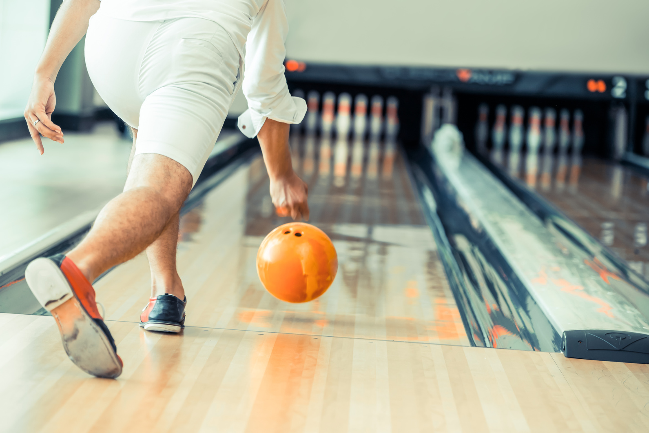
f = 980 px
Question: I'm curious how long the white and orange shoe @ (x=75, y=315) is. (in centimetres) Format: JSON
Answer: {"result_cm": 28}

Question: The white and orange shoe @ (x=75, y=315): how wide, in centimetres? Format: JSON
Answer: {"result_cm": 9}

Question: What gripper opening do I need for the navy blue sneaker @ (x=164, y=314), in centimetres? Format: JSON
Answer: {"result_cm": 12}

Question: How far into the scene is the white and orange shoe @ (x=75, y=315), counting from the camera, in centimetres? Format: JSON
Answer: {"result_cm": 198}

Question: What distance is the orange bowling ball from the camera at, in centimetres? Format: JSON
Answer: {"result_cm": 257}

